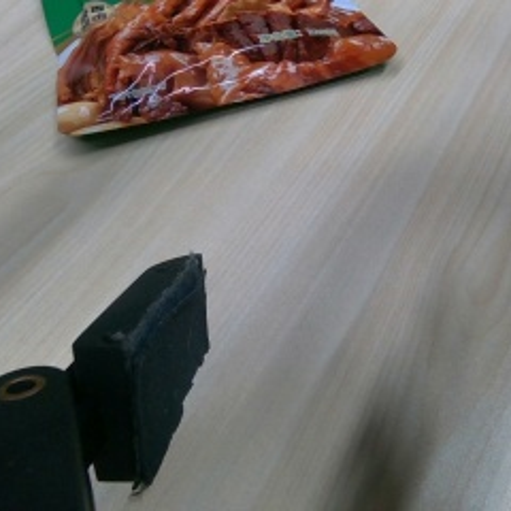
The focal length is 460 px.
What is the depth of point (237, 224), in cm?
17.9
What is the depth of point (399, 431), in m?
0.137
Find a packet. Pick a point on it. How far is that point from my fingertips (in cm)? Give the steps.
Where the fingertips would meet: at (363, 286), depth ≈ 11.4 cm
Packet: at (162, 58), depth ≈ 21.8 cm
Forward = object depth - fingertip depth = 21.8 - 11.4 = 10.4 cm
Right of the fingertips ≈ -8.6 cm
Down from the fingertips ≈ -10.1 cm
Straight-line distance = √(forward² + right² + down²) = √(10.4² + (-8.6)² + (-10.1)²) = 16.9 cm
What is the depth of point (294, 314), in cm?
15.8
